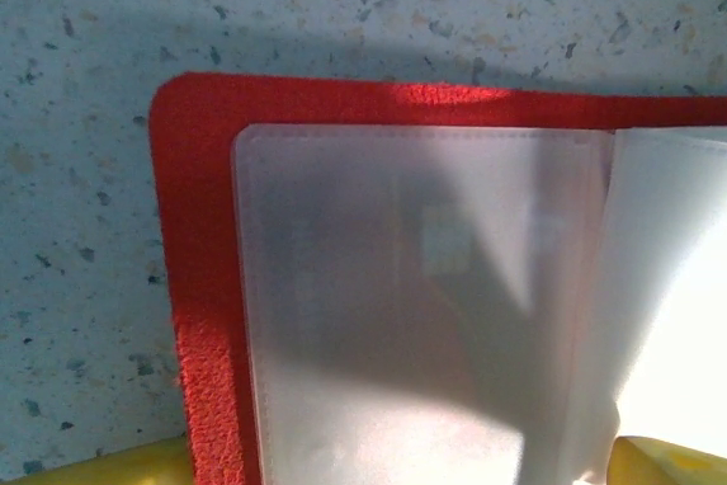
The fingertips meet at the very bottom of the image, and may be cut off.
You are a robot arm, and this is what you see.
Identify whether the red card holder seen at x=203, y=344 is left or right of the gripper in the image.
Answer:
The answer is left.
